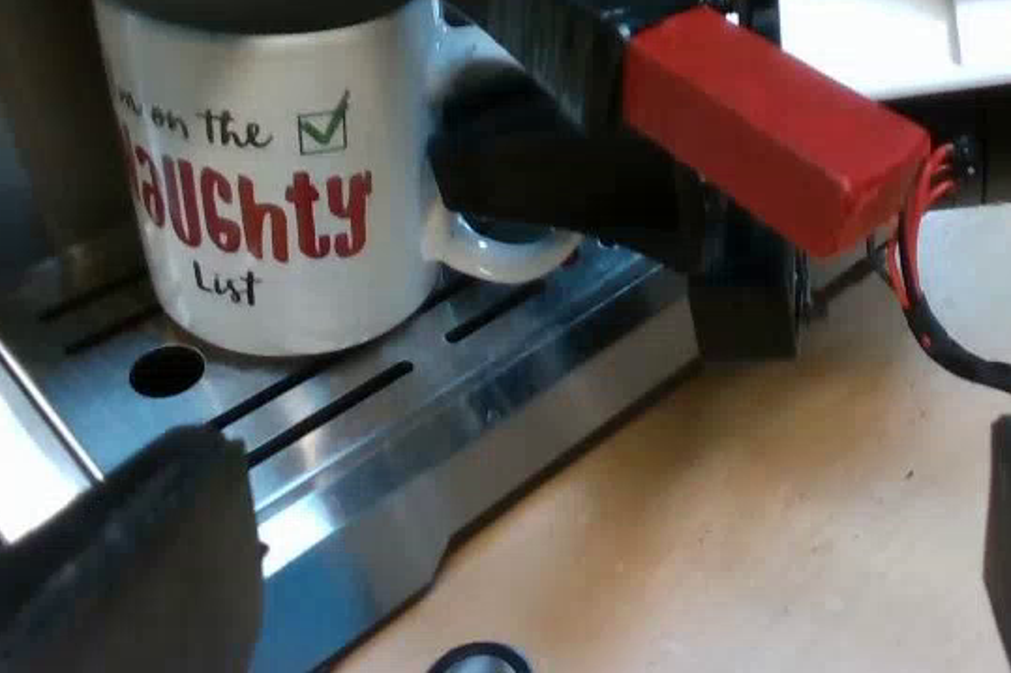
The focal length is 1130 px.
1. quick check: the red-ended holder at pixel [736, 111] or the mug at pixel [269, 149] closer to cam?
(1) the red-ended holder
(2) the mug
1
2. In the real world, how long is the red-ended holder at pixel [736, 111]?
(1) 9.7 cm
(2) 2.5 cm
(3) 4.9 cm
3
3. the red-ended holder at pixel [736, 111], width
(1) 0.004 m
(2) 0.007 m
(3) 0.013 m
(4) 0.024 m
4
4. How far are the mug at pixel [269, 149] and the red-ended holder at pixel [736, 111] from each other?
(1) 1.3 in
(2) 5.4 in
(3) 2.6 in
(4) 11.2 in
2
